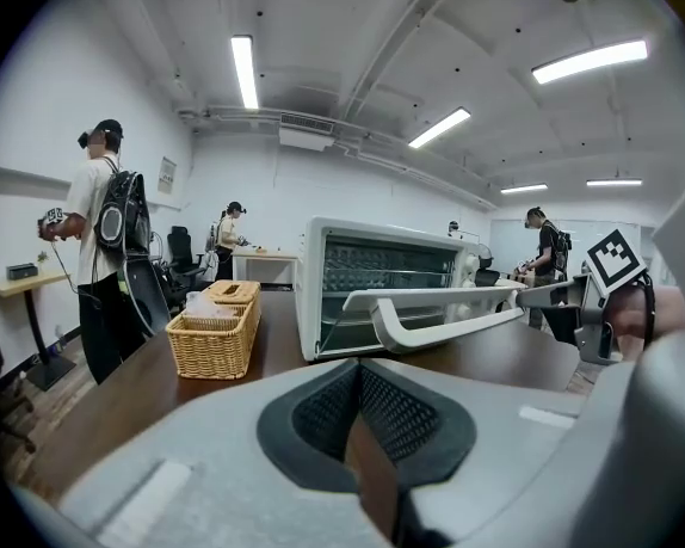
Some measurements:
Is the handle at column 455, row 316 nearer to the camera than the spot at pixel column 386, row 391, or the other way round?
the spot at pixel column 386, row 391

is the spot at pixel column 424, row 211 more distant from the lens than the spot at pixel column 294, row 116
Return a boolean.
true

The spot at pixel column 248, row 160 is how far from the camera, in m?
about 3.03 m

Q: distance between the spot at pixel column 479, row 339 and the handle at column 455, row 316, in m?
about 0.15 m

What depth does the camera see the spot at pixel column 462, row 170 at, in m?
about 3.76 m

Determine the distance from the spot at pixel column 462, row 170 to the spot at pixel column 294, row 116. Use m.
about 4.19 m

